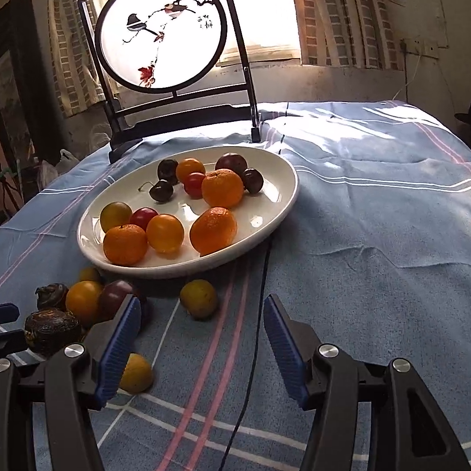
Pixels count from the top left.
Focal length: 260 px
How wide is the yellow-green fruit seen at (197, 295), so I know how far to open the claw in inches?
1.0
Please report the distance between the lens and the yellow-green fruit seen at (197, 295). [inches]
7.2
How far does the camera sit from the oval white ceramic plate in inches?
10.6
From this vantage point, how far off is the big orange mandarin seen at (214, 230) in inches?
8.5
